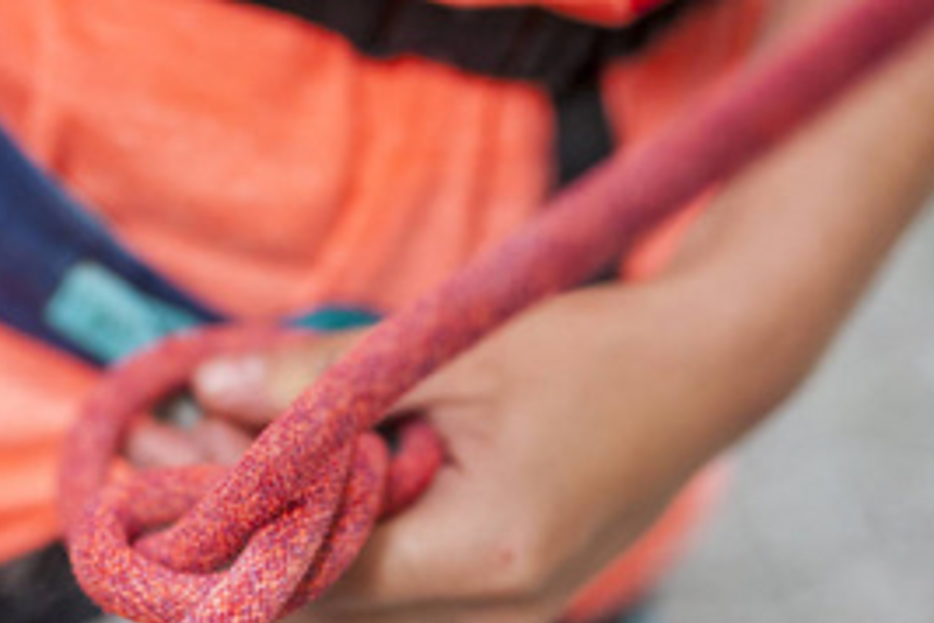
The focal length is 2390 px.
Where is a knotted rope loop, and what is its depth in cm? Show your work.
Position in the image: (162, 502)
Edge pixels: (64, 509), (439, 460)
Span in pixels = sqrt((439 - 64)^2 + (509 - 460)^2) = 378 px
True span ≈ 7.5 cm
Depth = focal length * true span / span in pixels = 2390 * 7.5 / 378 = 47.4 cm
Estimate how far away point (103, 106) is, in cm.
52.2
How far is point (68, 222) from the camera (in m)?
0.532
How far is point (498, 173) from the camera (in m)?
0.555
